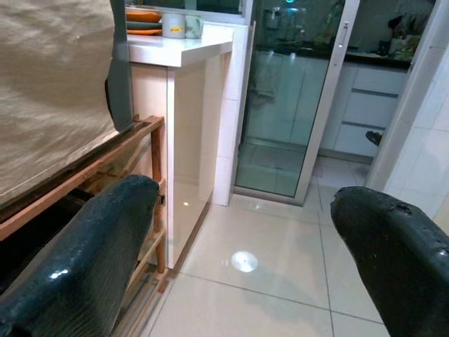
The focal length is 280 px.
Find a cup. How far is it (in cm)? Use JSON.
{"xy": [173, 21], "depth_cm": 93.0}
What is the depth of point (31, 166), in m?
0.368
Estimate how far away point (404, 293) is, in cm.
6.9
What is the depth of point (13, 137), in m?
0.338
